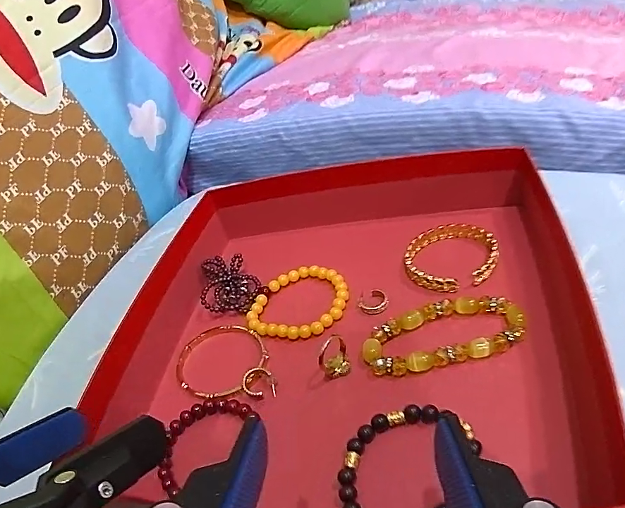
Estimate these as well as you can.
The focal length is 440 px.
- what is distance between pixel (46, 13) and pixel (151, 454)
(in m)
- Just about 0.455 m.
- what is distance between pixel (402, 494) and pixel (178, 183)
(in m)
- Just about 0.439 m.
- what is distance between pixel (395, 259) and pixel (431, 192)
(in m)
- Just about 0.059 m.
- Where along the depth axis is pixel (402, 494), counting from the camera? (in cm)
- About 16.0 cm from the camera.
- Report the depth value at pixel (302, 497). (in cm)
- It's roughly 17.3 cm from the lens.
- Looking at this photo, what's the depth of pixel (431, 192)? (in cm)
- Maybe 30.1 cm.
